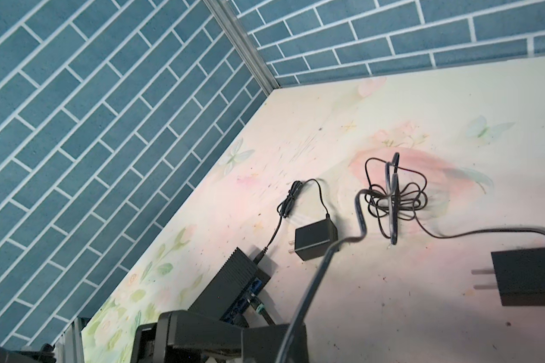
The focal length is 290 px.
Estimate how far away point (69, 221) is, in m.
0.629
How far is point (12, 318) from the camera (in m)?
0.611
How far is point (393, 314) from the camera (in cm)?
27.9
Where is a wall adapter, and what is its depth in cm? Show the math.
Pixel: (317, 234)
Edges: (294, 248), (336, 230)
Size in the image = √((336 − 294)² + (248 − 230)²) = 46 px
Physical size ≈ 5.6 cm
Depth = focal length × physical size ÷ size in the image = 290 × 5.6 ÷ 46 = 35.3 cm
